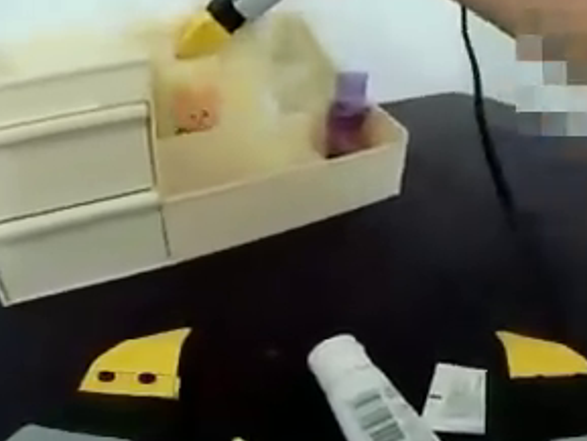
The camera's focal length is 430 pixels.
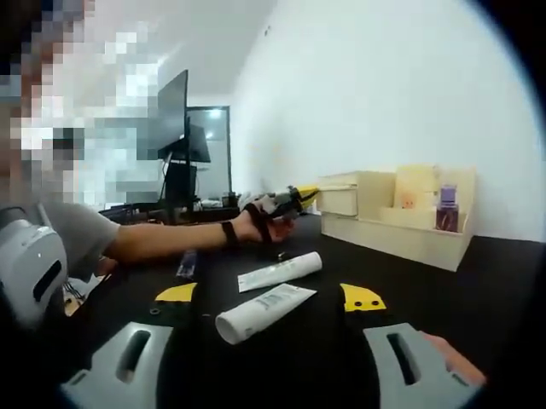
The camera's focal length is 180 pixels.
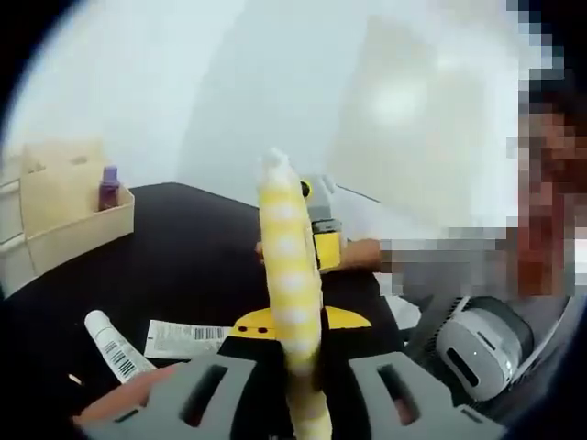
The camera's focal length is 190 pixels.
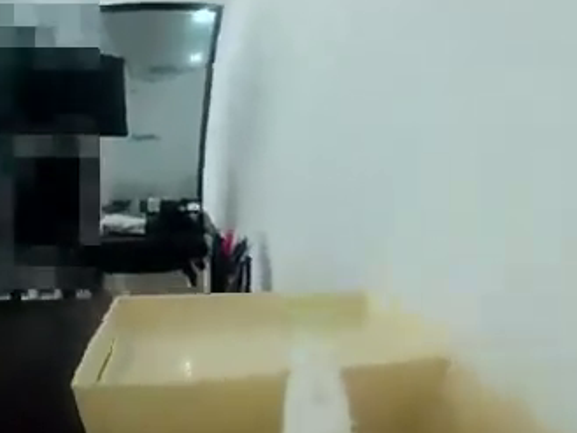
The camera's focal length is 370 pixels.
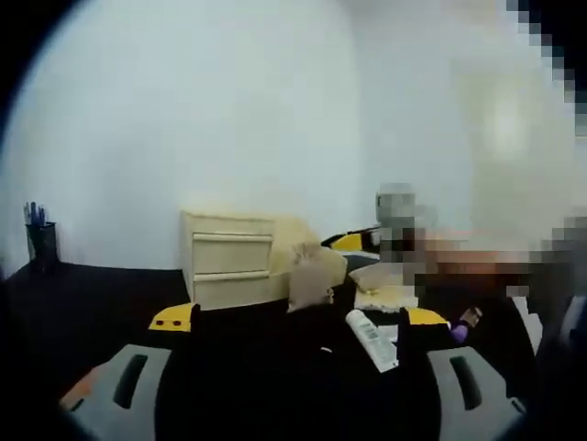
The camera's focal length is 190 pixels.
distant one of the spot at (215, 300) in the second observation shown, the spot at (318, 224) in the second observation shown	the spot at (318, 224) in the second observation shown
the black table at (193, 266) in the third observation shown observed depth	24.6 cm
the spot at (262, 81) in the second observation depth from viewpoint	124.4 cm
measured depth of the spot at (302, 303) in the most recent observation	29.8 cm
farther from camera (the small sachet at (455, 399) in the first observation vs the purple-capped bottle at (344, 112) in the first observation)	the purple-capped bottle
